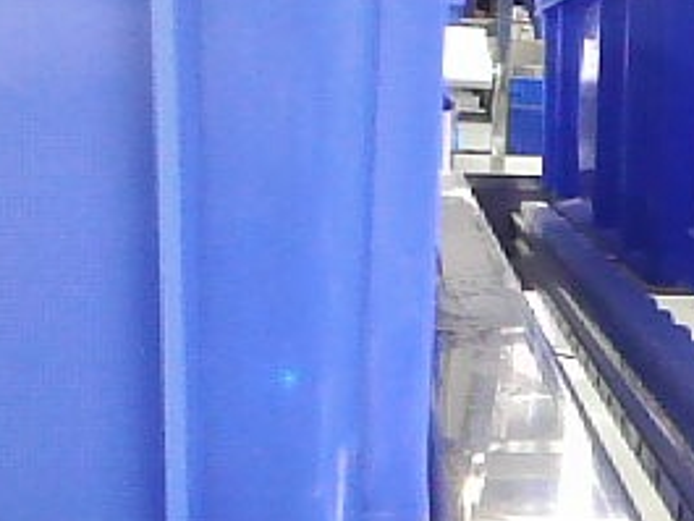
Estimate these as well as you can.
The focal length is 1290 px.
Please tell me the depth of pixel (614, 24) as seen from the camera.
74.1cm
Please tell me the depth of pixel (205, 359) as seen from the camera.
21.0cm
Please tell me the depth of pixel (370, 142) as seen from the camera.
21.1cm
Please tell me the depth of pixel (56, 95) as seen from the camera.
19.9cm
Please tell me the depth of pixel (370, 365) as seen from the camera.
21.8cm
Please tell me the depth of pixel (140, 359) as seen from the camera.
21.0cm
